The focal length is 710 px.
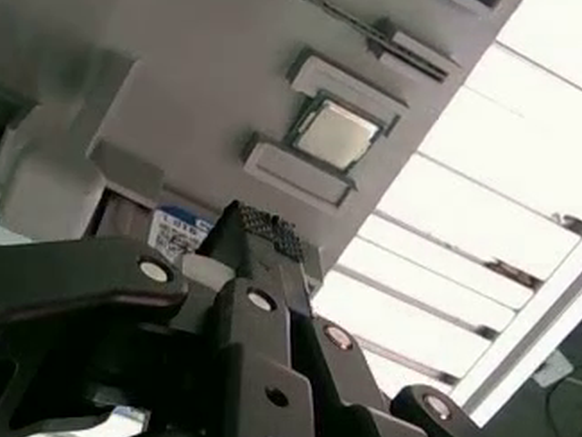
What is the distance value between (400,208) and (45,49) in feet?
0.659

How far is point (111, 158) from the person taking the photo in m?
0.350

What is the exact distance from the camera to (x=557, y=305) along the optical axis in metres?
0.433

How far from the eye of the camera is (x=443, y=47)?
35.0 centimetres

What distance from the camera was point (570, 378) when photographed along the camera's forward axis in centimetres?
152.3

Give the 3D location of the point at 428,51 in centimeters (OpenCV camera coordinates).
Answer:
(6.0, -7.3, 33.0)

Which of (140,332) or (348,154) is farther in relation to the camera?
(348,154)

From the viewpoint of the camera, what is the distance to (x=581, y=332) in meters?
1.430

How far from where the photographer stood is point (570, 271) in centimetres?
42.2

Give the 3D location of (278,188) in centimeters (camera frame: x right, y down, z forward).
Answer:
(-0.7, -1.5, 37.7)

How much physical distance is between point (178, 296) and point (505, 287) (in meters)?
0.343

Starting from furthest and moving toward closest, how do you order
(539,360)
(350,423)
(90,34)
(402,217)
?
(539,360) > (402,217) > (90,34) > (350,423)

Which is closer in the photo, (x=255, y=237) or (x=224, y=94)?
(x=255, y=237)

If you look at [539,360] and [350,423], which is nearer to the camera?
[350,423]

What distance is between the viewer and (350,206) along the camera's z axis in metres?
0.380

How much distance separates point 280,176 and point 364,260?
7.8 cm

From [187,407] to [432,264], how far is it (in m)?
0.320

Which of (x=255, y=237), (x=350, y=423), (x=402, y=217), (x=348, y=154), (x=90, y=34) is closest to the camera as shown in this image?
(x=350, y=423)

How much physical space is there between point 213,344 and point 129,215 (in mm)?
227

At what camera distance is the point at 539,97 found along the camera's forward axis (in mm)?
375

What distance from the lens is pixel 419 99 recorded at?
1.185 feet

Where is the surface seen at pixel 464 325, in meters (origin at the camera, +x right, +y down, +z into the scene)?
(0.104, 0.065, 0.437)

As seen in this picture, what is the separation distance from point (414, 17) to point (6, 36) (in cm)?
19.2
